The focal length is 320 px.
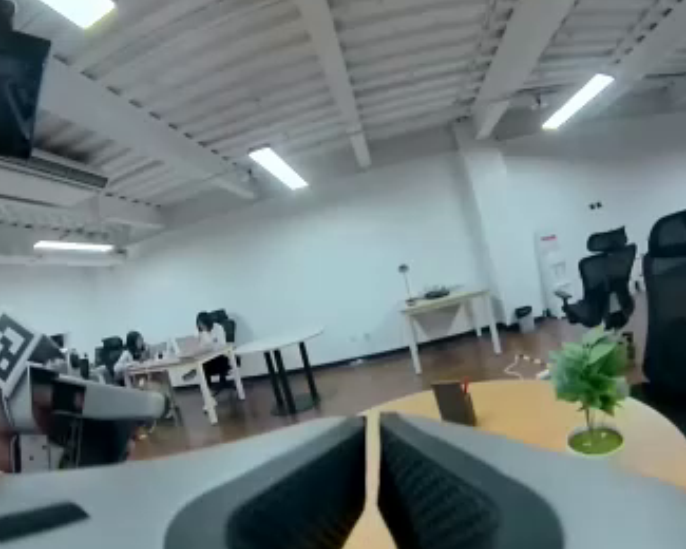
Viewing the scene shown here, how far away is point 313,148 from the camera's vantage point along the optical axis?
4191 mm

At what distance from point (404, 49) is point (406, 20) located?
375 mm

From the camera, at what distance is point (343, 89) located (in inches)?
97.10

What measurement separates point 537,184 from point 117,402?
515.9cm

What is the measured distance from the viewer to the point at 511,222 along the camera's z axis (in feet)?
13.011

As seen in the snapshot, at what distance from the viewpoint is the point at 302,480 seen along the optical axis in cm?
8.5

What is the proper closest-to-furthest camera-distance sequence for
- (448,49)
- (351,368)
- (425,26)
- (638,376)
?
(638,376) < (425,26) < (448,49) < (351,368)

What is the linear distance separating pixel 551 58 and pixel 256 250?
470.2 centimetres

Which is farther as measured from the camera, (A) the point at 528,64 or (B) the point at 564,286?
(B) the point at 564,286

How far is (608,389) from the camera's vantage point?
0.384m

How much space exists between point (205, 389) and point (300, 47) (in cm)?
358.5

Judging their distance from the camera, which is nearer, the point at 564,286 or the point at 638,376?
the point at 638,376

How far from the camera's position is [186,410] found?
13.397 feet

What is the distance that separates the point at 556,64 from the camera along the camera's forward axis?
2.811 metres

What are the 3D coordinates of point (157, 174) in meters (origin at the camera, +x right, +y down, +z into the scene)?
(-2.440, -1.275, 3.742)

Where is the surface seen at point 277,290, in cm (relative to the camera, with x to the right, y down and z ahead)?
(-98.5, 24.2, 475.0)

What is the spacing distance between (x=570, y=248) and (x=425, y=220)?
2273 millimetres

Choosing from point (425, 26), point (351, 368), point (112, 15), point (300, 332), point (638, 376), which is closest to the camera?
point (112, 15)

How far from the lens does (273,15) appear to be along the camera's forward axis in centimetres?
177.0

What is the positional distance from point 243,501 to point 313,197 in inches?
184.99

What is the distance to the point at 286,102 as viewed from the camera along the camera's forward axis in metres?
2.914

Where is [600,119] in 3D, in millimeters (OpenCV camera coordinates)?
(4134, -2473, 3840)

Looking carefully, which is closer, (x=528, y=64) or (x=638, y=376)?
(x=638, y=376)
